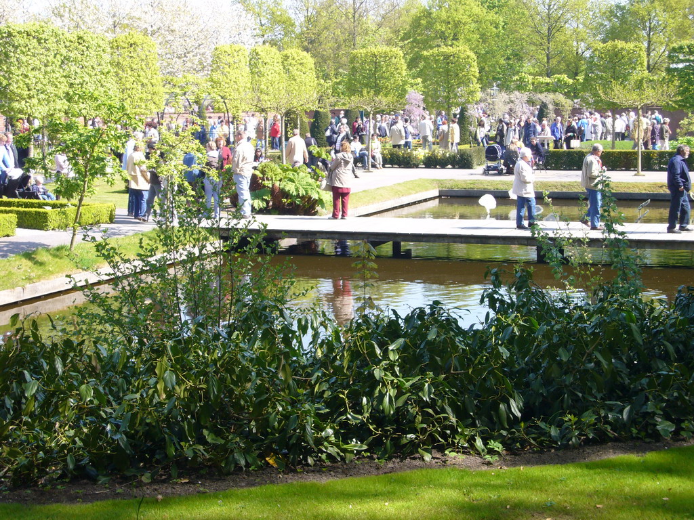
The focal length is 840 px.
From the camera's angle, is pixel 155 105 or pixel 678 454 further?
pixel 155 105

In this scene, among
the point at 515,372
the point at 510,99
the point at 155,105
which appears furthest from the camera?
the point at 510,99

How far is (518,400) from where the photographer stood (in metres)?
4.98

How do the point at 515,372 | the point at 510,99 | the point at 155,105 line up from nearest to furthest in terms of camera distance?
the point at 515,372 → the point at 155,105 → the point at 510,99

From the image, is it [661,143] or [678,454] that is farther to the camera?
[661,143]

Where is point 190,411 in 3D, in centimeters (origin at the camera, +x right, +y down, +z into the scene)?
(-87, 84, 469)

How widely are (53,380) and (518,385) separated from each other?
2799mm

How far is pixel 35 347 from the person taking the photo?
17.2 feet

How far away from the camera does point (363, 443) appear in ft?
16.3

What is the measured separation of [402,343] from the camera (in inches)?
202

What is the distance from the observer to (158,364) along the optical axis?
15.1 ft

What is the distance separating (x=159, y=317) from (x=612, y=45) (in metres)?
27.8

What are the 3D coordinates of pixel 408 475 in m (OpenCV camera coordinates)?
(0.34, 1.19, 4.63)

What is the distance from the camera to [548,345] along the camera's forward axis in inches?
202

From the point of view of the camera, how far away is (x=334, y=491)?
4402 mm

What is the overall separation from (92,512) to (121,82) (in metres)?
29.3

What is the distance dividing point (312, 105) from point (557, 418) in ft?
89.2

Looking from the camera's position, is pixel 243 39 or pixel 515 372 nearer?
pixel 515 372

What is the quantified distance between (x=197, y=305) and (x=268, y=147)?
29.8 metres

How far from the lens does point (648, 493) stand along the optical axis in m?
4.25

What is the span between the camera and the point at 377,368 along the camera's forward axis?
4.87m

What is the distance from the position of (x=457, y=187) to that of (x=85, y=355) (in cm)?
2021

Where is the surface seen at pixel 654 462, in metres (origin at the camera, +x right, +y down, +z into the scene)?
(1.71, 1.13, 4.69)
